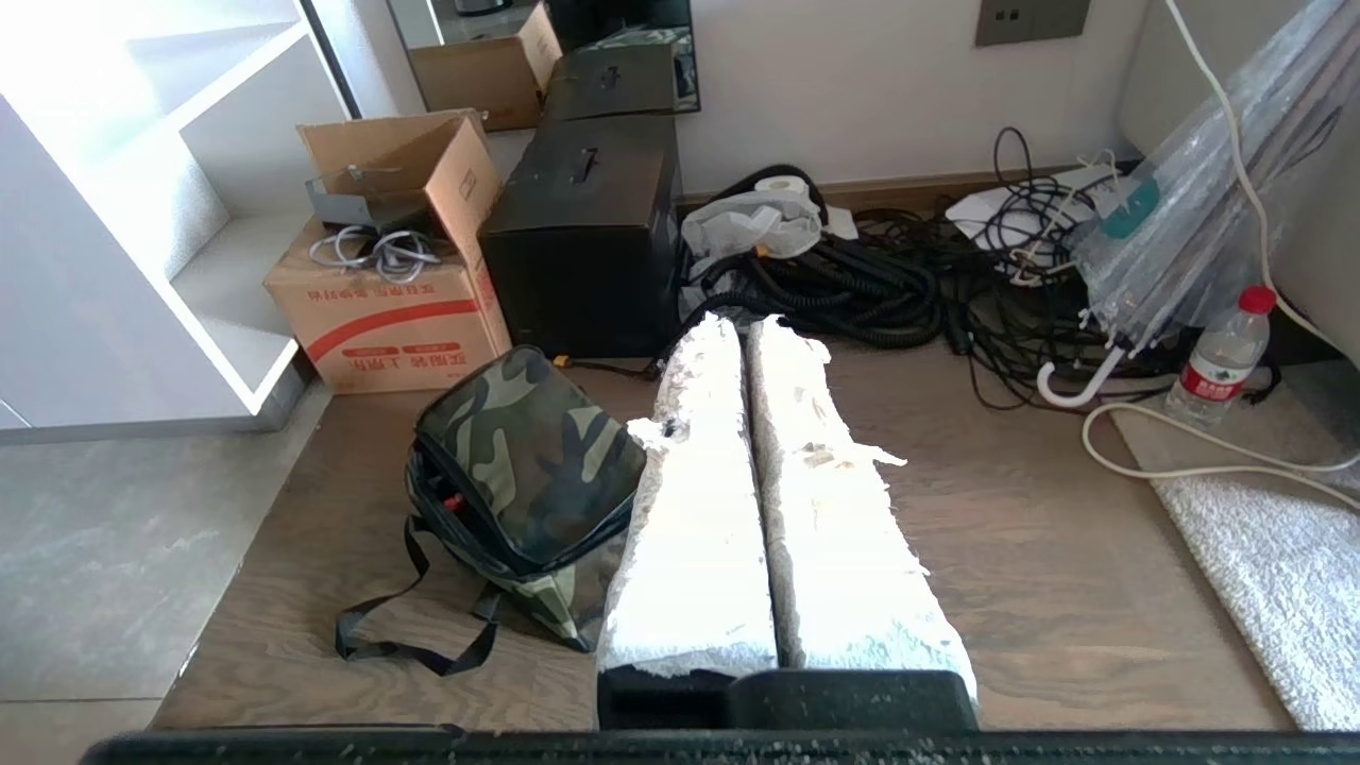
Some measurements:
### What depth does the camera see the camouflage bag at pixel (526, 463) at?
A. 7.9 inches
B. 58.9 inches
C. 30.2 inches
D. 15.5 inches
C.

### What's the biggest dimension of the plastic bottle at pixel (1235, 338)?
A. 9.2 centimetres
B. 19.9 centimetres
B.

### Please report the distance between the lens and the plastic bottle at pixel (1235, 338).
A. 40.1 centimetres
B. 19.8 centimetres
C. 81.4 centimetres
C.

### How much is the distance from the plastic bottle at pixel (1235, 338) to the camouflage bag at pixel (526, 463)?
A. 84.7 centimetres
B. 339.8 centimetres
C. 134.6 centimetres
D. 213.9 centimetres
A.

